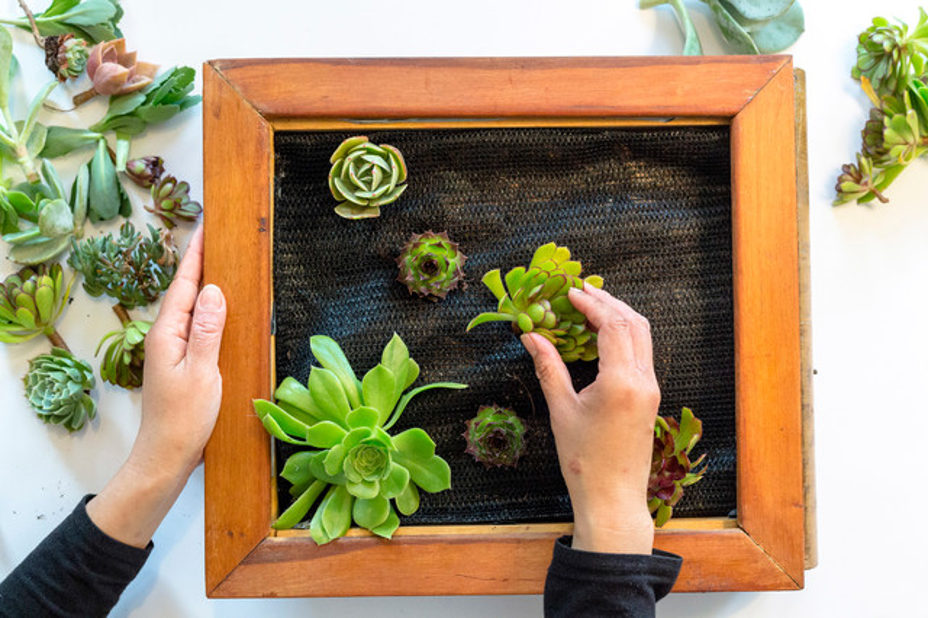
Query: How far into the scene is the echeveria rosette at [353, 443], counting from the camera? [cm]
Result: 69 centimeters, roughly.
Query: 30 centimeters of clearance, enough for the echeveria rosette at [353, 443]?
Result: Yes
